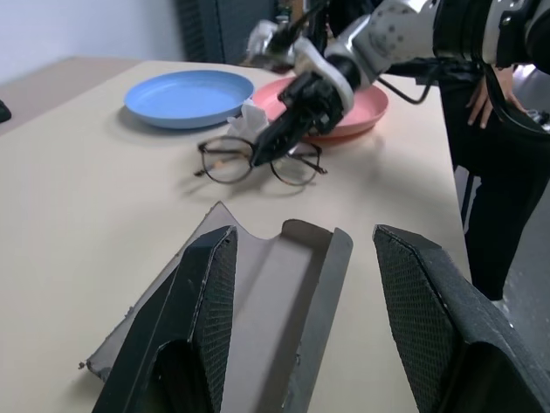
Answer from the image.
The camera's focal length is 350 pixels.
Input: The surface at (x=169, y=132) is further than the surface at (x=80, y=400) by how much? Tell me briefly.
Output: 26.7 cm, approximately.
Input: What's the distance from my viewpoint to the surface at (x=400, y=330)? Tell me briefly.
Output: About 8.3 cm from the camera.
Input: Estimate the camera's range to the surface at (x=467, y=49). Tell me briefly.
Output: 28.7 cm.
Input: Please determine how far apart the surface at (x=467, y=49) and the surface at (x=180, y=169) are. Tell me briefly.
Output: ~30.0 cm
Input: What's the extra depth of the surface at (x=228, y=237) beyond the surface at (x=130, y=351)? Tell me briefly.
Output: 3.4 cm farther.
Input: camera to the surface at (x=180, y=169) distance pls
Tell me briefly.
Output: That's 38.6 cm.
